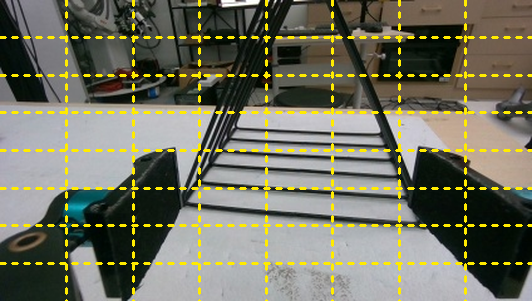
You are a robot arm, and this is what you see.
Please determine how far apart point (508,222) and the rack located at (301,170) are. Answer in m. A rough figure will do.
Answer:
~0.21 m
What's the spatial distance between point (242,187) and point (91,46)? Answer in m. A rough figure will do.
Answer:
~3.02 m
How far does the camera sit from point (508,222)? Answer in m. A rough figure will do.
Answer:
~0.06 m
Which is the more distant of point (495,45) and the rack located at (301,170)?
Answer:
point (495,45)
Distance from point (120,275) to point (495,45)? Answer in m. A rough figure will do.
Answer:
~2.92 m
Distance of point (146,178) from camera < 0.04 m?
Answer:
no
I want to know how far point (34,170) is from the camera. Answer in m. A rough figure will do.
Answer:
~0.29 m
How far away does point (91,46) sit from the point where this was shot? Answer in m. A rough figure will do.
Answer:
~2.57 m
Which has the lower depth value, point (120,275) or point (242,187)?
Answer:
point (120,275)
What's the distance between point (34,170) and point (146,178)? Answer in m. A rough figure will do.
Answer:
~0.31 m
